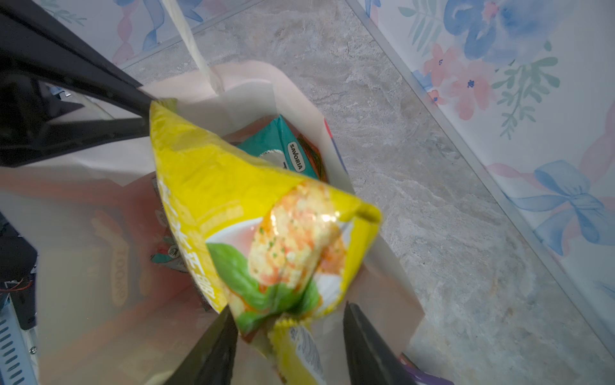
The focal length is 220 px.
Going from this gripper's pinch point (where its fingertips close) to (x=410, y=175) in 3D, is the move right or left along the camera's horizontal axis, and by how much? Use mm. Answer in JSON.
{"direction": "right", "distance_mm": 227}

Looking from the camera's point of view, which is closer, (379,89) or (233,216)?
(233,216)

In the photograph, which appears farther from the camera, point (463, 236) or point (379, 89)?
point (379, 89)

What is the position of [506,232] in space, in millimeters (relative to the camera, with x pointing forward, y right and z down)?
(392, 392, 68)

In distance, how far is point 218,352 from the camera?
0.204ft

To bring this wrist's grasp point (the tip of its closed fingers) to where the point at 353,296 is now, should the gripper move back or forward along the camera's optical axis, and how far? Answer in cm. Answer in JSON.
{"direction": "forward", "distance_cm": 7.3}

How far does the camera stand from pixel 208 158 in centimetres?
7.7

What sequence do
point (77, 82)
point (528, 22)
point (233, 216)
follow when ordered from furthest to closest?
point (528, 22) > point (77, 82) > point (233, 216)

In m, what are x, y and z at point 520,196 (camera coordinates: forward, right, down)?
(0.402, 0.428, 0.007)

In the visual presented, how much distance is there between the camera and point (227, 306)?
3.05 inches

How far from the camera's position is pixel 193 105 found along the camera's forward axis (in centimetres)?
13.4

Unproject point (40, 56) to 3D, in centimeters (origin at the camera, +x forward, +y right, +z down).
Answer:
(8.8, -10.2, -5.2)

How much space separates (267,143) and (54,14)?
19.67 inches

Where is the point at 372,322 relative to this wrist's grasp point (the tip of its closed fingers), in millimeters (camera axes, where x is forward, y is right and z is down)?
(47, 54, 29)

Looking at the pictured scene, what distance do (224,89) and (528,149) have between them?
1.608ft

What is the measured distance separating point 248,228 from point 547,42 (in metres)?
0.460

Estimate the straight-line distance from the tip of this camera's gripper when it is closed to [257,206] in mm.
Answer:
57

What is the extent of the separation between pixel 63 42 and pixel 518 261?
607mm

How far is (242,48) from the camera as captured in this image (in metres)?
0.451

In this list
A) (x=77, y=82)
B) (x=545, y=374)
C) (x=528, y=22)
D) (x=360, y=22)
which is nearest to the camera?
(x=77, y=82)

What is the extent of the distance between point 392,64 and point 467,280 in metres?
0.413

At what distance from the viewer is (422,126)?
1.404ft

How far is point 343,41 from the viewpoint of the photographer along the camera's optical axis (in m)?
0.462

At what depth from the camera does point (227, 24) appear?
0.461 metres

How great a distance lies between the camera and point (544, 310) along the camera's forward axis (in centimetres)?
36.8

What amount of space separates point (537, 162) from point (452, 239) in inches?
6.85
